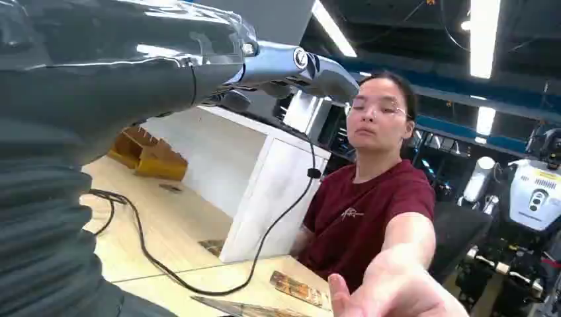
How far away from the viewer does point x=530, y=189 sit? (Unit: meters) 1.496 m
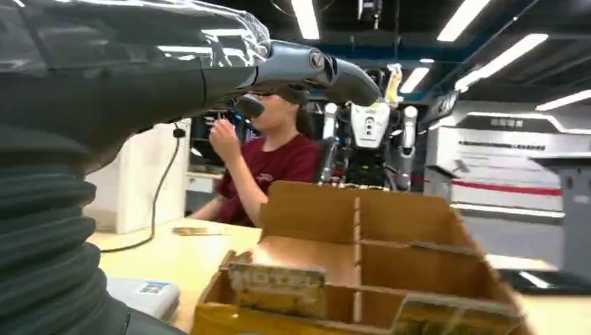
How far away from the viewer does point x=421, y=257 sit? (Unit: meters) 0.240 m
